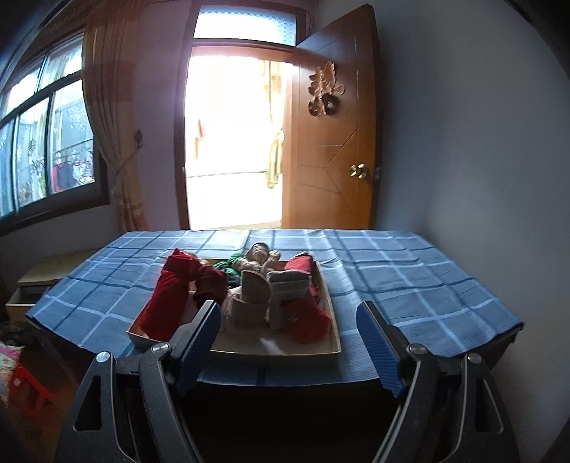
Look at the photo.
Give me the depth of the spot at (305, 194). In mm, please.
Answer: The camera is 1359 mm from the spot at (305, 194).
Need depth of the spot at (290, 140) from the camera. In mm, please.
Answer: Looks like 1392 mm.
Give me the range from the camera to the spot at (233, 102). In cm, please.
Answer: The camera is 223.1 cm from the spot at (233, 102).
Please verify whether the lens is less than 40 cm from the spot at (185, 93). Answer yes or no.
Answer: No
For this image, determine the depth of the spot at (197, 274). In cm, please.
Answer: I'd say 32.1 cm.
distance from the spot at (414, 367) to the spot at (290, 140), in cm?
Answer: 153.8 cm
